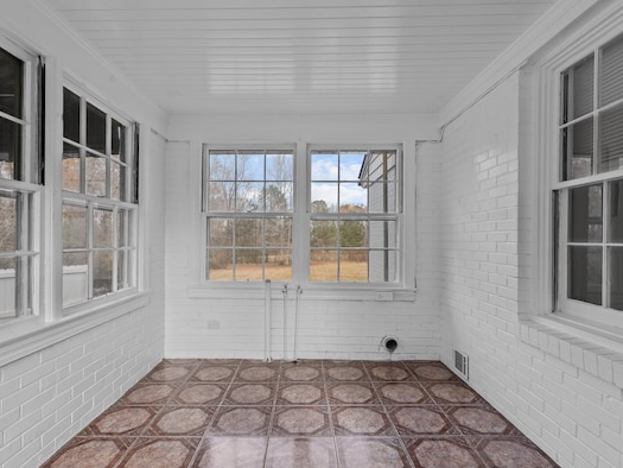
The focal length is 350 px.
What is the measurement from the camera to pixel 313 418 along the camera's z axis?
2421 millimetres

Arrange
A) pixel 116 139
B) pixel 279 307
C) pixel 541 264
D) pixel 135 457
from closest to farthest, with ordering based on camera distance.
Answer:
pixel 135 457 < pixel 541 264 < pixel 116 139 < pixel 279 307

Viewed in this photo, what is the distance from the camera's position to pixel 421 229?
12.0 feet

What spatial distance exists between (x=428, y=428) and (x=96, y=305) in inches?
97.5

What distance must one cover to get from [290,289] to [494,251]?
190 cm

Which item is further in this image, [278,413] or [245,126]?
[245,126]

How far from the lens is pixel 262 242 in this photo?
366 centimetres

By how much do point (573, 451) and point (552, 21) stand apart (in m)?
2.38

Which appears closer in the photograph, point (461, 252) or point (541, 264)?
point (541, 264)

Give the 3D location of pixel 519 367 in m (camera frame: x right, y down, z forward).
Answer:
(1.38, 0.89, 2.36)

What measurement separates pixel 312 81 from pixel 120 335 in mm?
2565

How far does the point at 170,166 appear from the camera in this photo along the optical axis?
361 cm

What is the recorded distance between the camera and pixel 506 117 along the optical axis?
2.53 m

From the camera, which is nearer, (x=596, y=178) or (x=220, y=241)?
(x=596, y=178)

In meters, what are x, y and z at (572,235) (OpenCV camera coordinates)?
(1.60, 0.01, 2.19)

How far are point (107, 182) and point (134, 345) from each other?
4.55 feet

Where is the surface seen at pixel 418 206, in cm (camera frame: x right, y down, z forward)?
(110, -29, 365)

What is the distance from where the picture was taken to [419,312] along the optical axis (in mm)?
3612

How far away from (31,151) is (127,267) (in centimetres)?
132

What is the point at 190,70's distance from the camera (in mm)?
2653

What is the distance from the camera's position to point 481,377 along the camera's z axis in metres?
2.81

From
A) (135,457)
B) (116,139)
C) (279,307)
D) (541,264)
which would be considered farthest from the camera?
(279,307)

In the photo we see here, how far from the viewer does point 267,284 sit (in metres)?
3.56
